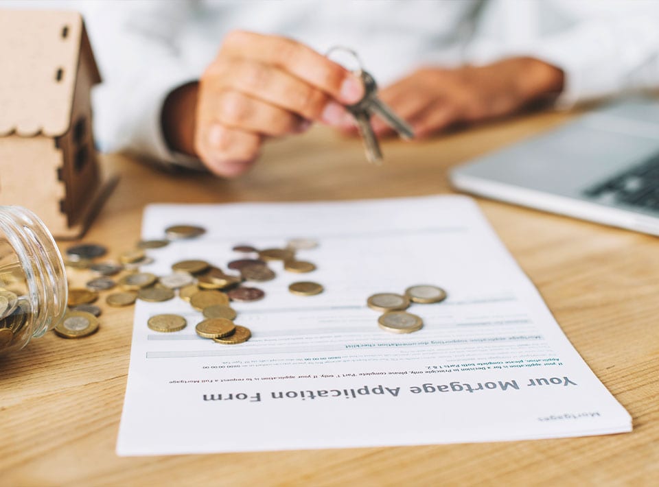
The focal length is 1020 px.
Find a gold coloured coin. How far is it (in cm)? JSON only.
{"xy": [400, 322], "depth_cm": 51.4}
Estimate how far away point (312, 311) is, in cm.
53.0
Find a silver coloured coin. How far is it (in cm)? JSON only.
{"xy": [86, 251], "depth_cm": 59.6}
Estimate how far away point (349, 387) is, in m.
0.466
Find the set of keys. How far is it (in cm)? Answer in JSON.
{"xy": [371, 110], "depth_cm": 66.0}
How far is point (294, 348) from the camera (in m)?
0.495
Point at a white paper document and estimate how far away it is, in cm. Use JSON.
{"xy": [347, 348], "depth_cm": 49.6}
